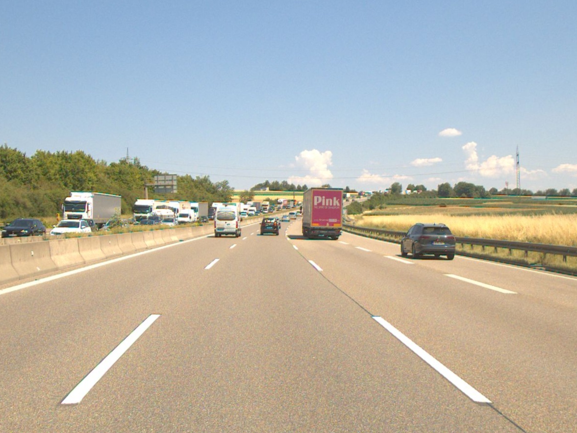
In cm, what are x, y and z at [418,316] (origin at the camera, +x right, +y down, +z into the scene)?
(211, 154, 1291)

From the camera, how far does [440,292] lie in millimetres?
17198

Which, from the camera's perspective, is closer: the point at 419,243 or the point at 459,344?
the point at 459,344

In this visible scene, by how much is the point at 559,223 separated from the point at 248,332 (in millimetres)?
31548

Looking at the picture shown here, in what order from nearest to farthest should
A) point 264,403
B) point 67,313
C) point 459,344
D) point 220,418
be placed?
point 220,418 < point 264,403 < point 459,344 < point 67,313

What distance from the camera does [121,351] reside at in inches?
357

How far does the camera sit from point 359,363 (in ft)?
28.1

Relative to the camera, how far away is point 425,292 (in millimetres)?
17237

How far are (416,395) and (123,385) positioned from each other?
8.72 ft

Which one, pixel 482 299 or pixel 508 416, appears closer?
pixel 508 416

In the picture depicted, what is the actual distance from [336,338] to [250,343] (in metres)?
1.17

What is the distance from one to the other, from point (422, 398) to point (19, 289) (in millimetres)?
11868

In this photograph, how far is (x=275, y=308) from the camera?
13.8 metres

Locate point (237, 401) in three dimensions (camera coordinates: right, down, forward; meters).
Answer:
(-0.44, 1.48, 6.66)

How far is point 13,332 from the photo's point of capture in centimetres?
1041

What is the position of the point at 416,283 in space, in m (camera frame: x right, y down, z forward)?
(3.18, 1.59, 19.64)

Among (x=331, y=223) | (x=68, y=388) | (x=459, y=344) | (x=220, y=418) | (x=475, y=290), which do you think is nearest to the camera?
(x=220, y=418)

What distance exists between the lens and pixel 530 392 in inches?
286

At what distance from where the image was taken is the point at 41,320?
11.6 m

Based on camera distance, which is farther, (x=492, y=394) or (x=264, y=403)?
(x=492, y=394)

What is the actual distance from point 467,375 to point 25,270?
14.1m

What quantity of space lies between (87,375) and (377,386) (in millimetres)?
2779

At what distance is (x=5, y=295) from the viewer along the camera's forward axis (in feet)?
49.7
